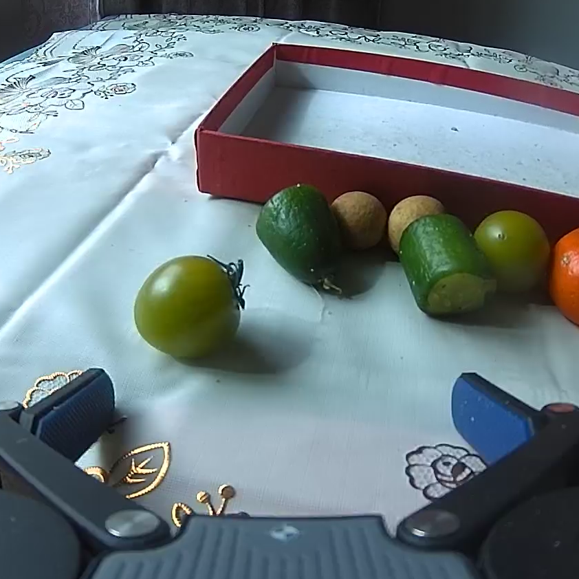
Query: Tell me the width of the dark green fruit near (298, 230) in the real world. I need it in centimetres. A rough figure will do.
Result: ~3 cm
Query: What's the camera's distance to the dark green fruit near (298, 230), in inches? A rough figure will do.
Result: ~8 in
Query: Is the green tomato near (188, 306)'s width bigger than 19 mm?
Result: yep
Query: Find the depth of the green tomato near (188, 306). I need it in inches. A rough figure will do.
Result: ~6 in
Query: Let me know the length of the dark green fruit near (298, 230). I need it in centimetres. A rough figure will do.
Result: ~4 cm
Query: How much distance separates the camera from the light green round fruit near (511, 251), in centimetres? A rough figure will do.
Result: ~19 cm
